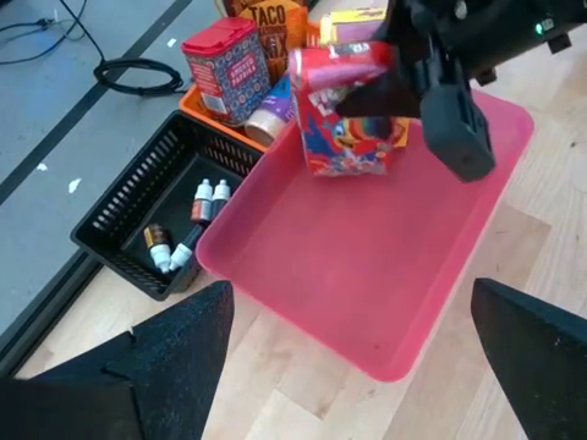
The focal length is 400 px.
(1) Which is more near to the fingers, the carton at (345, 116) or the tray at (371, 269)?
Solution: The carton
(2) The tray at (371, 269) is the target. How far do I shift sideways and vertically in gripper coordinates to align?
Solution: 4.2 cm to the right, then 10.6 cm down
